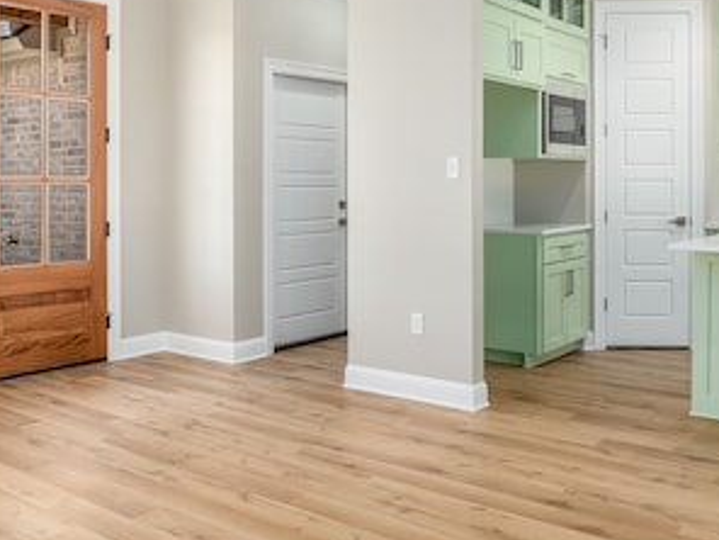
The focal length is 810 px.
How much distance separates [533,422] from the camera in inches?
165

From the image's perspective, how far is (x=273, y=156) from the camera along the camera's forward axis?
5648mm

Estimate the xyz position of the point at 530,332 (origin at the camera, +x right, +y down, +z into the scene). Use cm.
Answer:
(111, 38, 528)

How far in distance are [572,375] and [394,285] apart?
4.56ft

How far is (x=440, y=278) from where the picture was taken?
444cm

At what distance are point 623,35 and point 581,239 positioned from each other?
1.56 metres

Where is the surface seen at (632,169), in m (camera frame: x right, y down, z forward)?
(2.01, -0.75, 5.86)

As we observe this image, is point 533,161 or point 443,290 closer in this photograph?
point 443,290

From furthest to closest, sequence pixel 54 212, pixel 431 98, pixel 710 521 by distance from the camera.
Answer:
pixel 54 212
pixel 431 98
pixel 710 521

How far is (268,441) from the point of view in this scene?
3901 millimetres

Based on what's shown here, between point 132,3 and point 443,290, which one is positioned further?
point 132,3

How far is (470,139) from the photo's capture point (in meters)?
4.25

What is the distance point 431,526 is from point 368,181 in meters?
2.22

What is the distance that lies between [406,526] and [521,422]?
1.39 metres

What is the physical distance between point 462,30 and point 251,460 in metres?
2.40

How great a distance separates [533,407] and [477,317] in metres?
0.57

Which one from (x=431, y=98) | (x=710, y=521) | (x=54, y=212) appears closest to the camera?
(x=710, y=521)

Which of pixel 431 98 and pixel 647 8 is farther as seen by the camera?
pixel 647 8

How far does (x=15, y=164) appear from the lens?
4.94 m

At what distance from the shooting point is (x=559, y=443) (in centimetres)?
387

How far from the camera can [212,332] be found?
221 inches

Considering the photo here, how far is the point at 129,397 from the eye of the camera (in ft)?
15.3

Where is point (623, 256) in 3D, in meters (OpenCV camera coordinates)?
(1.93, -0.11, 5.91)
